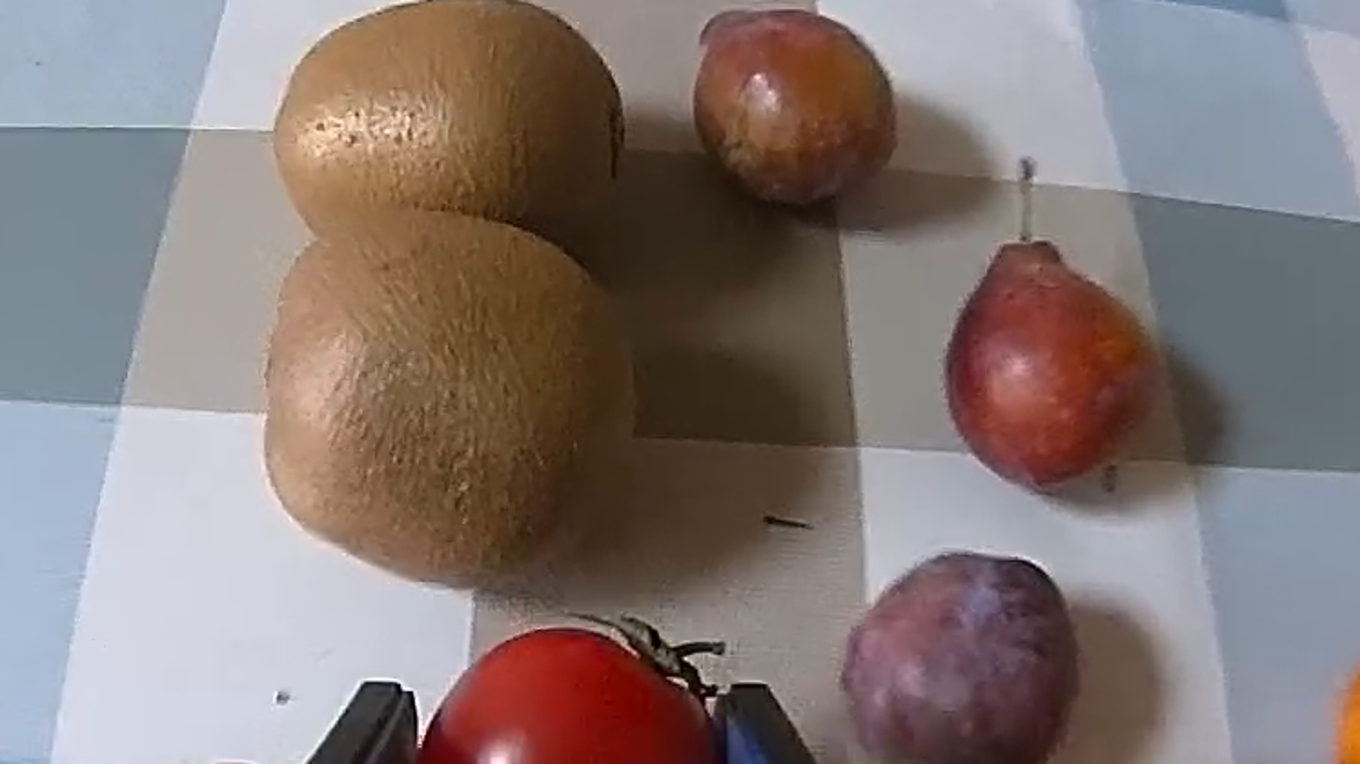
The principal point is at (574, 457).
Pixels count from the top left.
Q: What are the camera-frame x, y, z coordinates of the purple plum, in centimetres? The axes are x forward, y left, z up.
A: [18.0, -5.3, -3.6]
